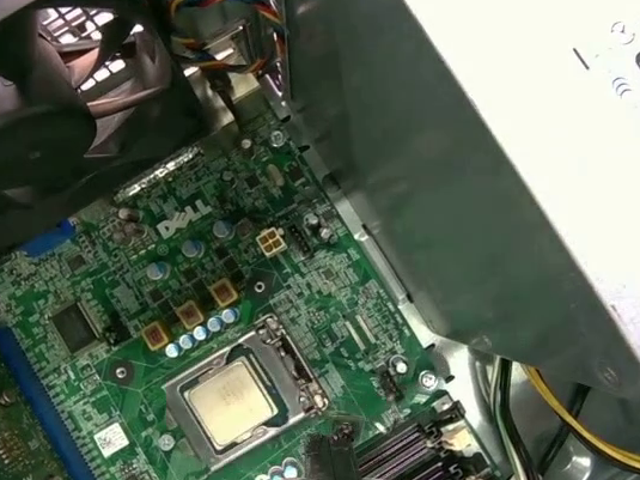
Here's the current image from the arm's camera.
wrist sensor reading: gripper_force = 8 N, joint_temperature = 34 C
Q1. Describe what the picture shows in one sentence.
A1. The inside of an open computer case is seen from above, with a green Dell circuit board, a silvery processor in its socket, a dark fan at the upper left and a large grey metal box on the right.

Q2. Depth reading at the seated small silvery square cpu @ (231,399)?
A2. 20.9 cm

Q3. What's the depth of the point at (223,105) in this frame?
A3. 19.8 cm

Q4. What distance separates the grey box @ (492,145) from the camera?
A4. 8.6 cm

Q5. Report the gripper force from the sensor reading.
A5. 8 N

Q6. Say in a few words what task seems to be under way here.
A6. Servicing or disassembling a desktop computer

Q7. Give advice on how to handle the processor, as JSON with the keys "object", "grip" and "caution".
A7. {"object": "processor", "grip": "release the socket's retention frame first, then hold the chip by its edges and lift straight up", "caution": "avoid static and do not touch the contacts underneath or in the socket"}

